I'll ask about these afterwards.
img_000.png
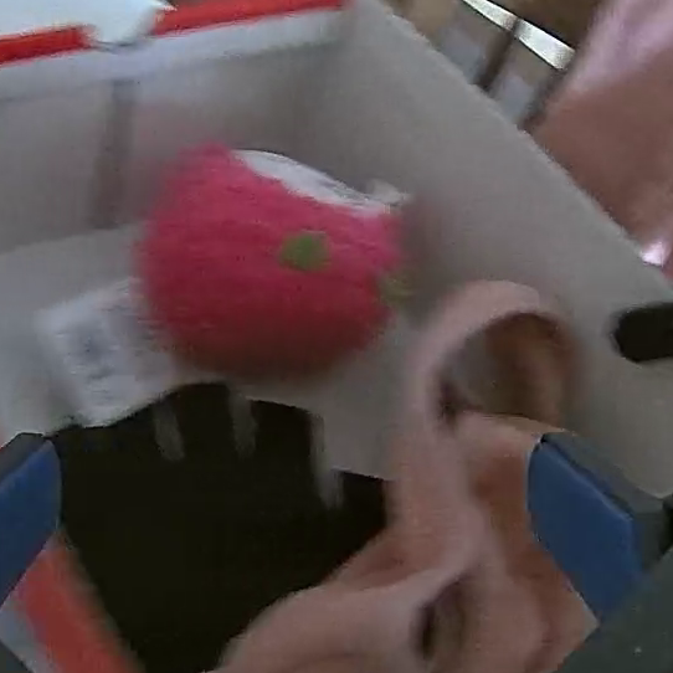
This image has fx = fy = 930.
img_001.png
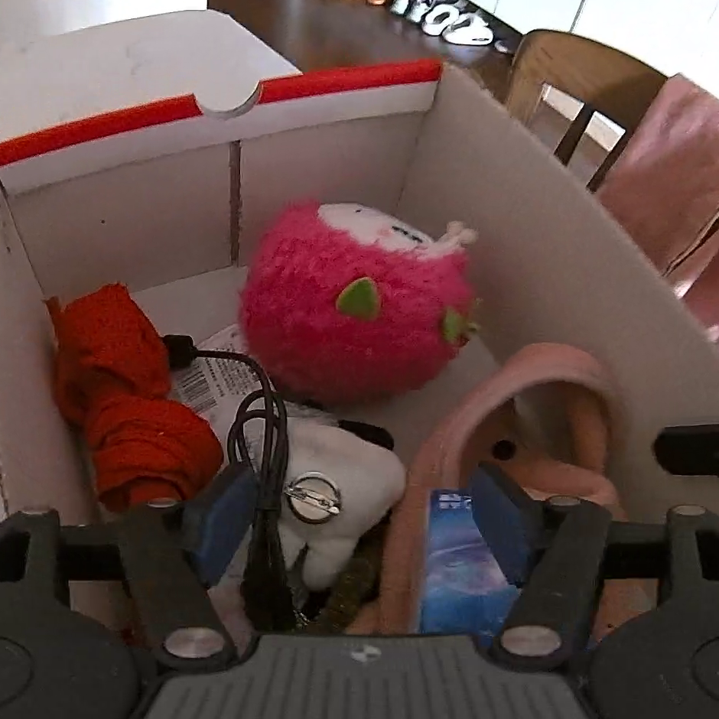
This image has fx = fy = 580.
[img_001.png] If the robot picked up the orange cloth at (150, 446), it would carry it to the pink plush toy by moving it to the right in the frame.
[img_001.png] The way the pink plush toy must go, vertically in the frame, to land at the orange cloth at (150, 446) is down.
